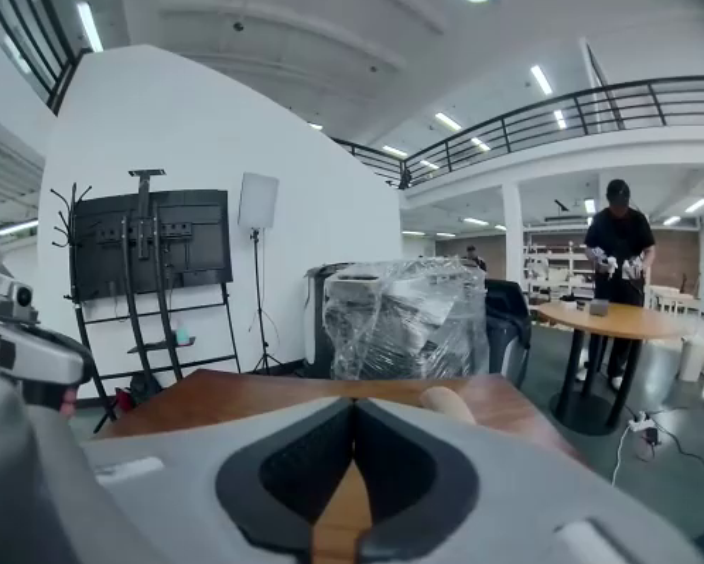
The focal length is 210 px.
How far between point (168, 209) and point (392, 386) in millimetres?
1655

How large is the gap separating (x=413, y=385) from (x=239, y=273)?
1.489m

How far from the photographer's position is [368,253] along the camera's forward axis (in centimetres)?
235.4

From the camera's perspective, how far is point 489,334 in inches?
44.74

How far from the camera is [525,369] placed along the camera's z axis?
1207 mm

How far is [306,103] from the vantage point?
188.31 inches

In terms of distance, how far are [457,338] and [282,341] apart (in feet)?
4.819

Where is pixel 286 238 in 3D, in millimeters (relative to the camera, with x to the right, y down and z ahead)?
(-564, -379, 1777)

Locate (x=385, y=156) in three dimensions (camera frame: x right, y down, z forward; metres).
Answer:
(0.718, -2.771, 4.303)

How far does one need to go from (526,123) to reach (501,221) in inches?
106.42

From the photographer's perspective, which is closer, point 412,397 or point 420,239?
point 412,397

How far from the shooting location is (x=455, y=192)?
11.616ft

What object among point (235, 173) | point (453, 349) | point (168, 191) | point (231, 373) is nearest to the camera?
point (231, 373)

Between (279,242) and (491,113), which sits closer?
(279,242)

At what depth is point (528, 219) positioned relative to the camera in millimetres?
4383

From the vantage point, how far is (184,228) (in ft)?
3.813

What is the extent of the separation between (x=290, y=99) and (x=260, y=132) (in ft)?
14.839

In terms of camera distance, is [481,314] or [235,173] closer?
[481,314]

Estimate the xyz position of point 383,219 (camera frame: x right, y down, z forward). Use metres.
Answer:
(0.382, -0.753, 2.512)

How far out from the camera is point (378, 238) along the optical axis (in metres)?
2.447

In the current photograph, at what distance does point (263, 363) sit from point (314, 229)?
4.181 feet

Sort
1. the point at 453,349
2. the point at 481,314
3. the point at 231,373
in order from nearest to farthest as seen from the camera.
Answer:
the point at 231,373
the point at 453,349
the point at 481,314

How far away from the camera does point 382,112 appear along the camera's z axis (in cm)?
474.9
